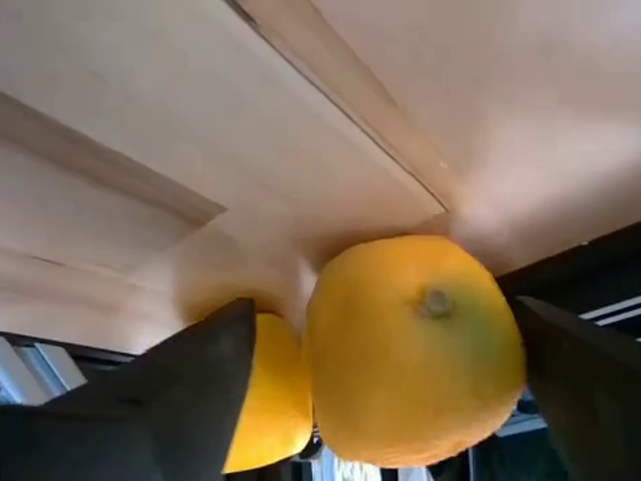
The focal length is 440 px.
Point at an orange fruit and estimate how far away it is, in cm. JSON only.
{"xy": [410, 349], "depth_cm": 9.0}
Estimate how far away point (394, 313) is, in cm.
9.3
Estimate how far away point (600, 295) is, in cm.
12.8
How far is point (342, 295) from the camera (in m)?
0.099
